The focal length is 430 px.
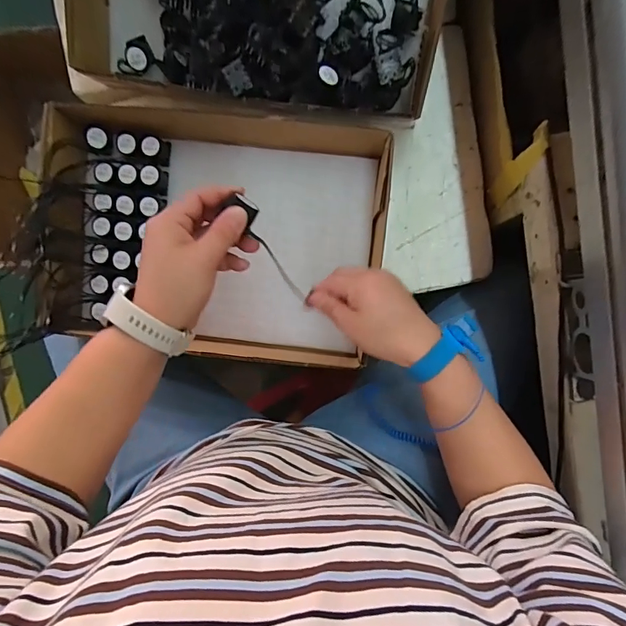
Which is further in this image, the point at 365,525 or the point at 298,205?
the point at 298,205

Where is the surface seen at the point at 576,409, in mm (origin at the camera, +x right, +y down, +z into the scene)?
(242, 90, 385)

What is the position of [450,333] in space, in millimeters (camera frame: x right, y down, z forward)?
(115, 19, 359)

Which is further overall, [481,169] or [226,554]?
[481,169]

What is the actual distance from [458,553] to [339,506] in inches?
3.22

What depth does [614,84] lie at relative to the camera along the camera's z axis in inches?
11.26

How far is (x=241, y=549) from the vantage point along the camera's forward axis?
0.735 feet

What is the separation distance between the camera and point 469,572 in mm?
249

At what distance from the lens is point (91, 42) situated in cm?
49.6

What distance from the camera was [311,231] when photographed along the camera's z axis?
515mm

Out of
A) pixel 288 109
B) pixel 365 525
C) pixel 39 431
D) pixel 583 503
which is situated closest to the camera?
pixel 365 525

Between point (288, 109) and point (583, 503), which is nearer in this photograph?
point (583, 503)

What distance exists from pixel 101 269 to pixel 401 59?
39.3cm

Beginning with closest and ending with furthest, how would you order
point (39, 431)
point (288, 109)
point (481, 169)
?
point (39, 431)
point (288, 109)
point (481, 169)

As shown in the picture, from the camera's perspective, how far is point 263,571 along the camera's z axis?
0.701 ft

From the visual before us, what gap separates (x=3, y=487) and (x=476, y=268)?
1.637ft

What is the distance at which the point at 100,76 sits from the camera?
496 mm

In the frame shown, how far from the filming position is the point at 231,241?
13.37 inches

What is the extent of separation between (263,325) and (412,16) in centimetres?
35.1

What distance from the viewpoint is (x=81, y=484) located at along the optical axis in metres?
0.319

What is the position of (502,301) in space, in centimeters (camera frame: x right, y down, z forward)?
(22.9, -1.0, 52.4)

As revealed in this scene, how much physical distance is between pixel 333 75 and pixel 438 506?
44.2 centimetres

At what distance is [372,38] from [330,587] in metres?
0.497
